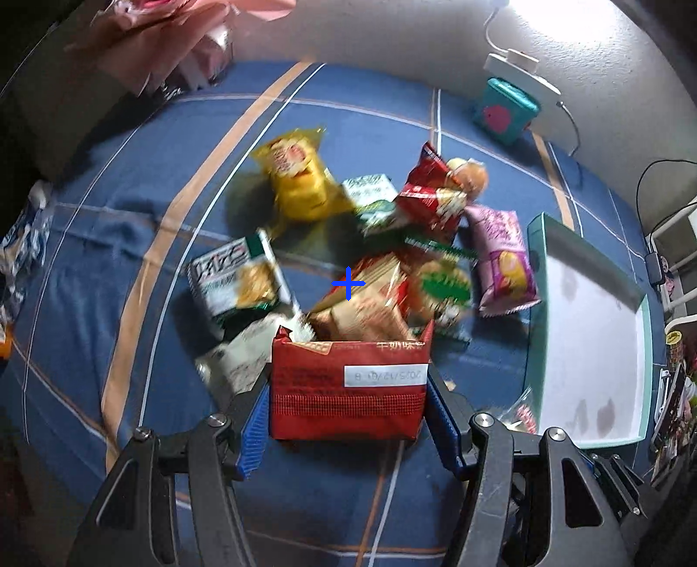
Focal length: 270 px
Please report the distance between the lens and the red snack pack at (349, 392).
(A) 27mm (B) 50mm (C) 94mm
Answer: (C)
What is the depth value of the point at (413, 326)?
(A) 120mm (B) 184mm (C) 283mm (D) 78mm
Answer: (B)
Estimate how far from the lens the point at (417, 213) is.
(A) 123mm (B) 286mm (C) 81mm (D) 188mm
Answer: (D)
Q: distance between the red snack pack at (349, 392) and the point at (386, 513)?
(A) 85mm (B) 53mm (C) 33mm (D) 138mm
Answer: (D)
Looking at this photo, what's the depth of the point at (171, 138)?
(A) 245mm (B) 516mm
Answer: (A)
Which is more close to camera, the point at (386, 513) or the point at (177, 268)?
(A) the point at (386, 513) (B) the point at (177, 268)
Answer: (A)
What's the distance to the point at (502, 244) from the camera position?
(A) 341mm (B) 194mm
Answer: (B)
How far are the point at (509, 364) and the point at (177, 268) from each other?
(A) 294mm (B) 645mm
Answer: (A)
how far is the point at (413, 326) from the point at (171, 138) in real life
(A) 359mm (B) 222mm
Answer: (A)
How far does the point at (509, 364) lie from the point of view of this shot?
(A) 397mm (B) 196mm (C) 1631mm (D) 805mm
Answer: (B)
